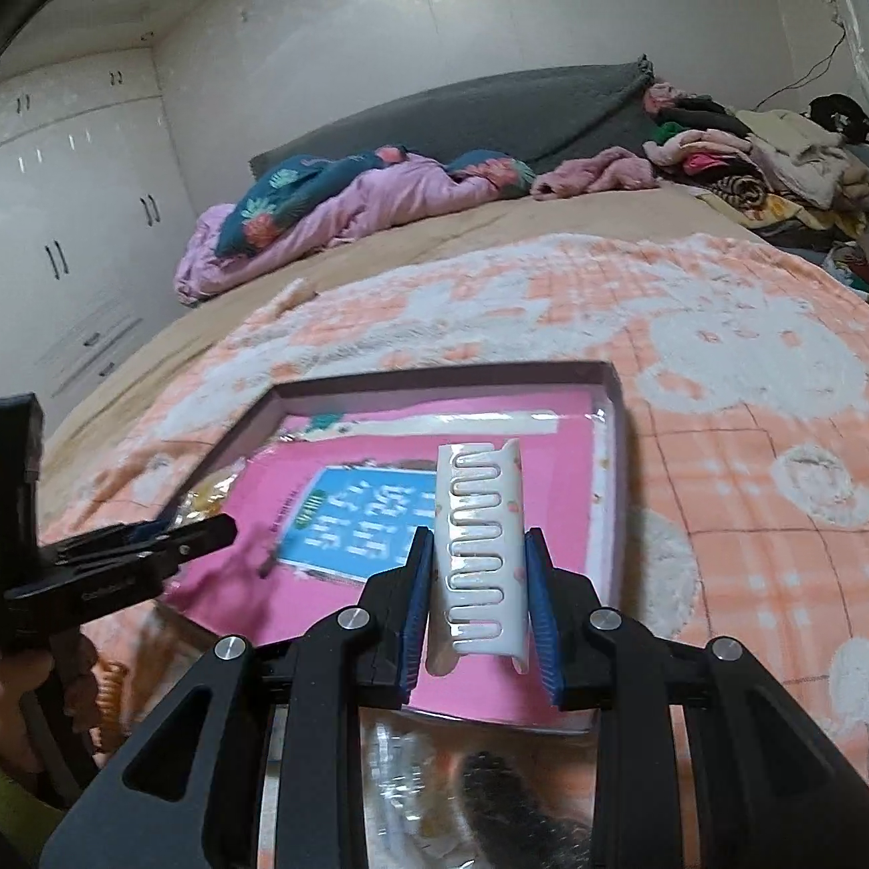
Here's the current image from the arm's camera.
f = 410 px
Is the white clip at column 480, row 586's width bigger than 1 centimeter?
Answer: Yes.
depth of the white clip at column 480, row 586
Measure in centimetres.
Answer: 10.2
